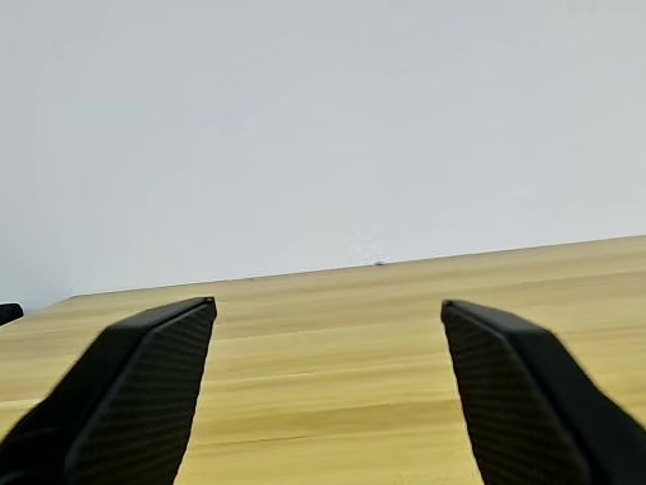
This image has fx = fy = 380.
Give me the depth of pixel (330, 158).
734 mm
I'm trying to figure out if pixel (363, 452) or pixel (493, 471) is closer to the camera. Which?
pixel (493, 471)
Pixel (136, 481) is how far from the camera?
61 mm
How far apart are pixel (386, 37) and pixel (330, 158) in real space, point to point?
220 mm
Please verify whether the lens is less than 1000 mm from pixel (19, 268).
yes
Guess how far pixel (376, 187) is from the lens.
746 mm
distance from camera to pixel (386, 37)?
696 mm
